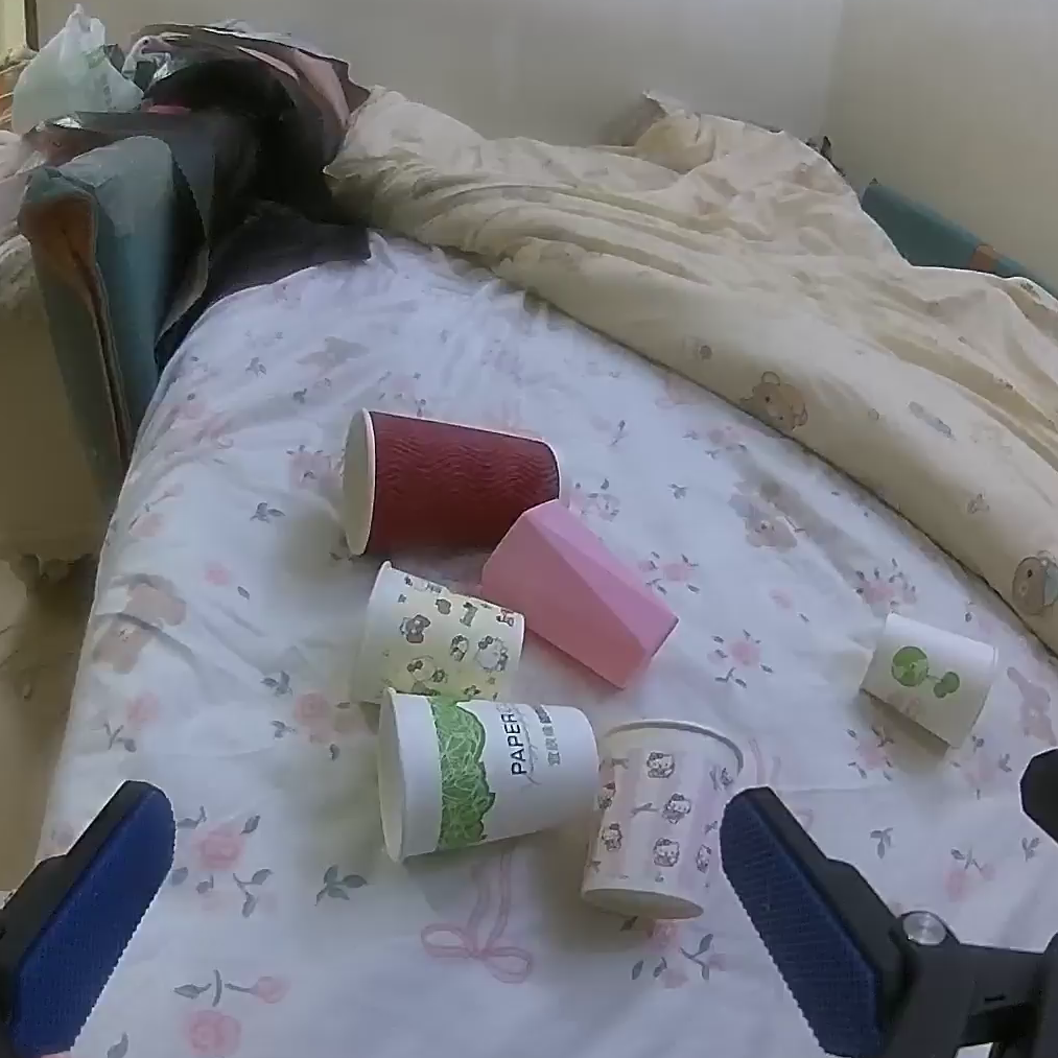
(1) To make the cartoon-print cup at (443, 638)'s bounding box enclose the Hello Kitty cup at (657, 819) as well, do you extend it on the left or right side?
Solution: Right.
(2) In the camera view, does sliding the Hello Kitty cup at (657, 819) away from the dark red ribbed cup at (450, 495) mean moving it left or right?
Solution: Right.
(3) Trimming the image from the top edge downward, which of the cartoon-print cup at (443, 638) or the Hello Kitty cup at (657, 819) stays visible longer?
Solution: The Hello Kitty cup.
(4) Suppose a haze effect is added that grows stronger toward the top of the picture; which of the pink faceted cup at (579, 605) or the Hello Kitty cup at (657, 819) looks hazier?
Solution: The pink faceted cup.
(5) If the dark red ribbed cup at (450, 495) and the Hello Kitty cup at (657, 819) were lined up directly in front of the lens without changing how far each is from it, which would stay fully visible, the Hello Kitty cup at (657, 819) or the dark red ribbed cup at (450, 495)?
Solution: The Hello Kitty cup.
